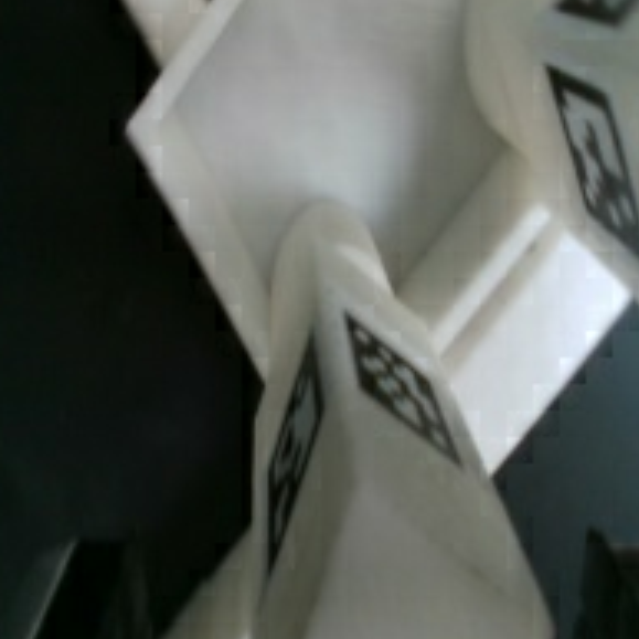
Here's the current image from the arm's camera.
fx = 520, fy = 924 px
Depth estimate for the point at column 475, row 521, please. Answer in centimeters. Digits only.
7.7
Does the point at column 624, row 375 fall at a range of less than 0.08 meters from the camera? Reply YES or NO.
NO
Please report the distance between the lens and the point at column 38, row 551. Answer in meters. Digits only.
0.164
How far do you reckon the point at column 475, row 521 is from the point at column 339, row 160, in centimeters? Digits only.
8.3
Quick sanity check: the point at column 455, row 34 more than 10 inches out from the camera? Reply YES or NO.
NO
